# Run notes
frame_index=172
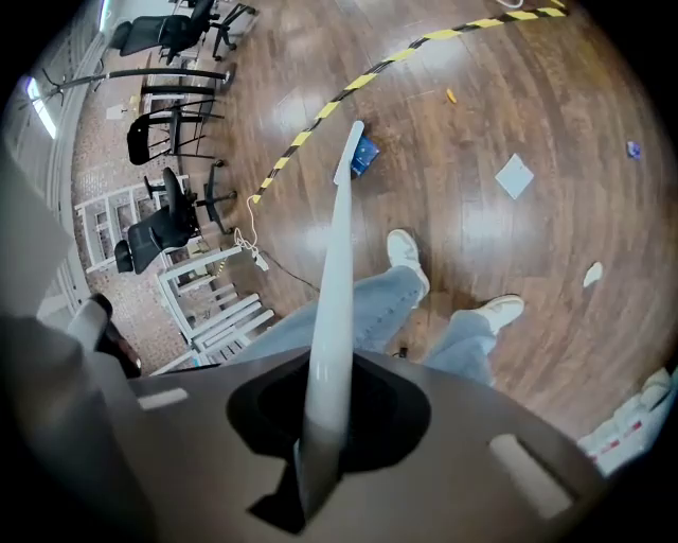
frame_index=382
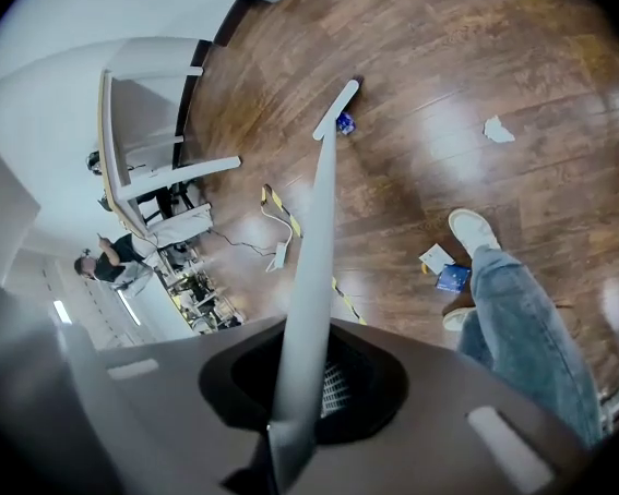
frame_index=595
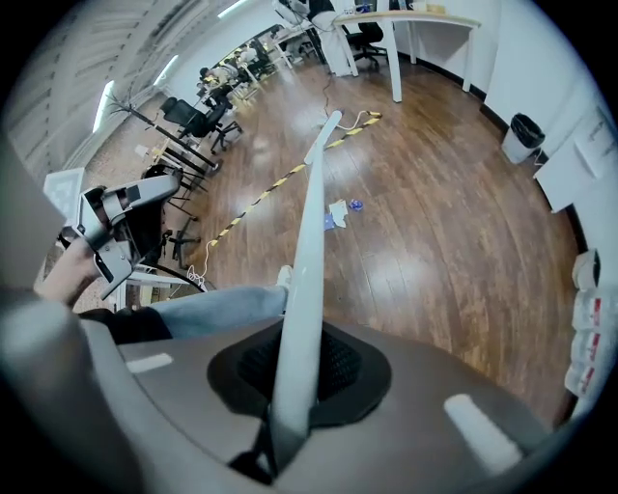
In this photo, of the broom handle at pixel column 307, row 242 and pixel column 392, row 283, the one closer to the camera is the broom handle at pixel column 307, row 242.
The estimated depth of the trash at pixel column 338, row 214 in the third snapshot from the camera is 83.7 centimetres.
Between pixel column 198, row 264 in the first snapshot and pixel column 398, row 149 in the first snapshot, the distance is 149.6 centimetres.
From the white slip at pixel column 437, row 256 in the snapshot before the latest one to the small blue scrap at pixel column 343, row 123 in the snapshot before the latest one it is 57.2 centimetres.
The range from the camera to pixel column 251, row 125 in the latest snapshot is 171.6 centimetres.
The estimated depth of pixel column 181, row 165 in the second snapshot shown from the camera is 174.7 centimetres.
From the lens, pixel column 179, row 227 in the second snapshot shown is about 148.0 centimetres away.
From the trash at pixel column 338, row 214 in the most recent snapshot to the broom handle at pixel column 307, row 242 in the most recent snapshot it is 76.4 centimetres.
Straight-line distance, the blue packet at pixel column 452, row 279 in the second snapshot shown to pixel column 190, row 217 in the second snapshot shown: 214.9 centimetres.
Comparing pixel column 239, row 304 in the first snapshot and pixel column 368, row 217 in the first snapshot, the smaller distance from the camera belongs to pixel column 368, row 217 in the first snapshot.
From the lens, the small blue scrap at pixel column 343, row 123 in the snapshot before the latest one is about 46.4 centimetres away.
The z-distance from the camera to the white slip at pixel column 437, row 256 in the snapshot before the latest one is 50.3 centimetres.
